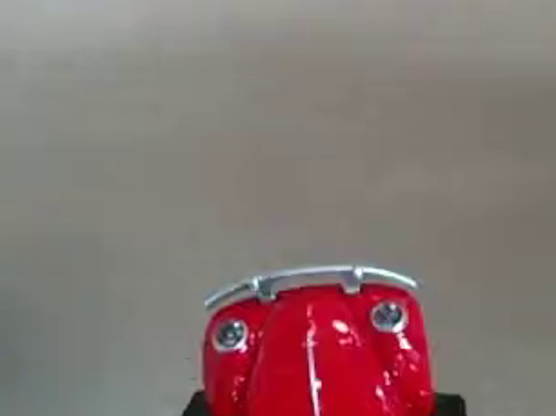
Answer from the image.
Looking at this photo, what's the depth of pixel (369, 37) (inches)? Roughly 10.4 in.
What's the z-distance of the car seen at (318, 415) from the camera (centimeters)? Roughly 12.6 cm.
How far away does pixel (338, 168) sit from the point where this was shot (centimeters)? Roughly 28.5 cm.
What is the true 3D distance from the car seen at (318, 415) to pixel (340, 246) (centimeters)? Roughly 17.4 cm.
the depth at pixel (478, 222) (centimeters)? Roughly 28.9 cm.
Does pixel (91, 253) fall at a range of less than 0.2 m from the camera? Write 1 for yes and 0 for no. 0
